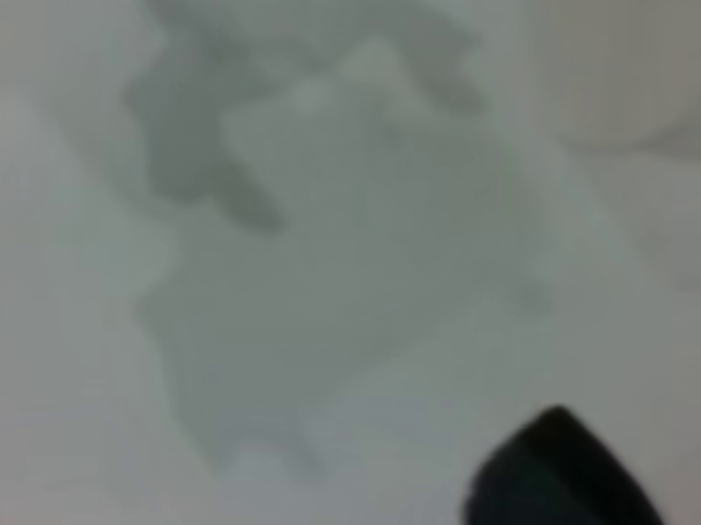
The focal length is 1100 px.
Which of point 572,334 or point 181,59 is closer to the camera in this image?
point 572,334

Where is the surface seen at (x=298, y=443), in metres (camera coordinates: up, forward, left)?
(-0.045, 0.273, 0.013)

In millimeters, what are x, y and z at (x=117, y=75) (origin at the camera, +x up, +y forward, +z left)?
(61, 358, 75)

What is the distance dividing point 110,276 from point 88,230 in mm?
19

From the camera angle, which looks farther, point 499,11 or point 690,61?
point 499,11

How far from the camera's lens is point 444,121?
1.110ft

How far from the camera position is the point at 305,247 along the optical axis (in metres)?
0.311

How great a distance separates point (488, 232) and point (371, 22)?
0.318 ft

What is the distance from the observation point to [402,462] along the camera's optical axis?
269 millimetres

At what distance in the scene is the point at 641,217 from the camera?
0.311m

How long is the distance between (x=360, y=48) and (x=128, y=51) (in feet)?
0.251

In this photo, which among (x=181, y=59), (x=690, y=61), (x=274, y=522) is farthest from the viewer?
(x=181, y=59)

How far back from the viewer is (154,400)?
28.3 cm

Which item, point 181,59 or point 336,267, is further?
point 181,59

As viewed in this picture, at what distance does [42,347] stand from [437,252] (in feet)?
0.359

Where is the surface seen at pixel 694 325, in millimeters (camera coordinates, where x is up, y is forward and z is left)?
(-16, 289, -89)

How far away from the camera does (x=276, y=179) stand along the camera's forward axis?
327 millimetres

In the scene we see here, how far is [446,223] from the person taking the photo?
0.313 meters

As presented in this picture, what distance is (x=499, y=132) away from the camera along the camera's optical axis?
1.097 feet

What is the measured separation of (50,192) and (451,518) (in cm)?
15.5

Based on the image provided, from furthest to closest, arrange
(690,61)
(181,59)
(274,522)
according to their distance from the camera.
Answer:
(181,59) → (690,61) → (274,522)

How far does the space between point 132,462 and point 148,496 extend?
11 millimetres

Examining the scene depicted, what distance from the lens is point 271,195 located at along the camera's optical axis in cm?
32.3
